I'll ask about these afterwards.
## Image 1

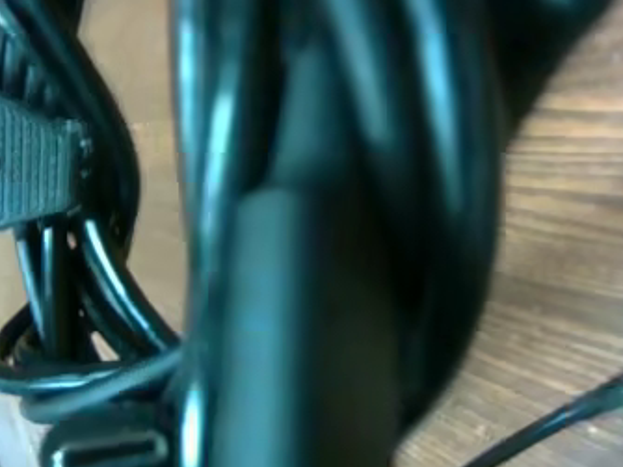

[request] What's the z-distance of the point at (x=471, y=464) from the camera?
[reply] ~230 millimetres.
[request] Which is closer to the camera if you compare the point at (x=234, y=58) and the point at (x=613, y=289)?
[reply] The point at (x=234, y=58).
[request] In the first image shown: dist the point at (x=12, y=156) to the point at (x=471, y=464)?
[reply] ~195 millimetres.
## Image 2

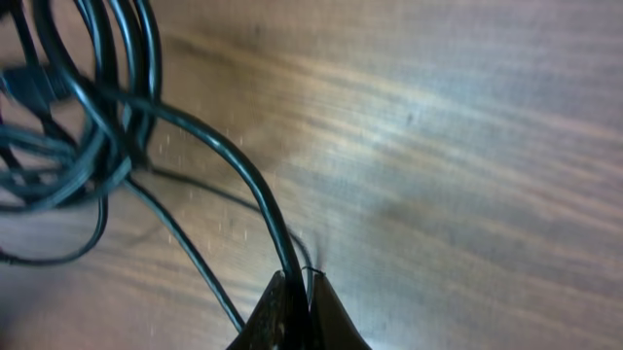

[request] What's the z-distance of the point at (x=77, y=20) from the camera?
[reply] ~271 millimetres.
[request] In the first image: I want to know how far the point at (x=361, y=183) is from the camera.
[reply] ~75 millimetres.
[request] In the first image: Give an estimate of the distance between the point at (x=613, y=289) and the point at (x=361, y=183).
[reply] ~168 millimetres.
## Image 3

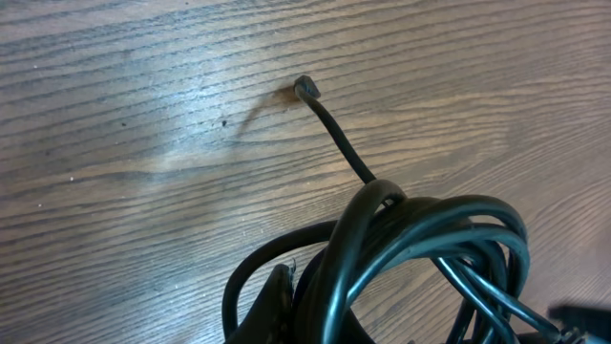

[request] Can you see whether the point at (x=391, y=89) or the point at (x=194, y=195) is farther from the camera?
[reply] The point at (x=391, y=89).
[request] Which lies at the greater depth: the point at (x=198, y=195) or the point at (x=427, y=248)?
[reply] The point at (x=198, y=195).
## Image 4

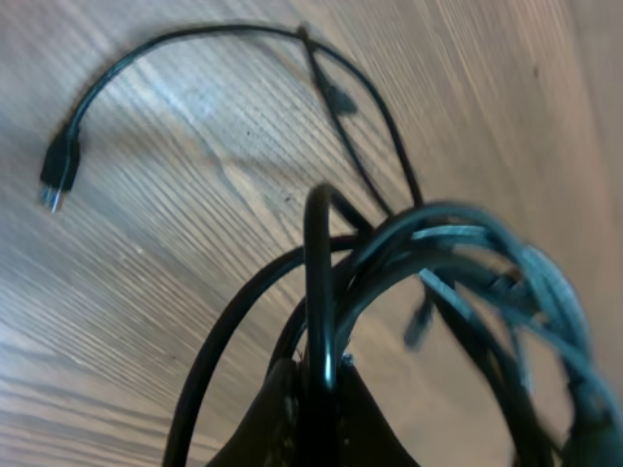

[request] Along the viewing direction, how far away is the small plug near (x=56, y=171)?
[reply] ~235 millimetres.
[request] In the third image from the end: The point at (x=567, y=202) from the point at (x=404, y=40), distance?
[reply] ~132 millimetres.
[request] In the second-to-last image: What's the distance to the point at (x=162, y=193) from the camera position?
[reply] ~188 millimetres.
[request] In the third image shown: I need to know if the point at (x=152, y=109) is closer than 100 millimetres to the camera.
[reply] No.
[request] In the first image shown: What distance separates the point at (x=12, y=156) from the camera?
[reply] ~111 millimetres.
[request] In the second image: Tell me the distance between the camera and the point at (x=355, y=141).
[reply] ~207 millimetres.
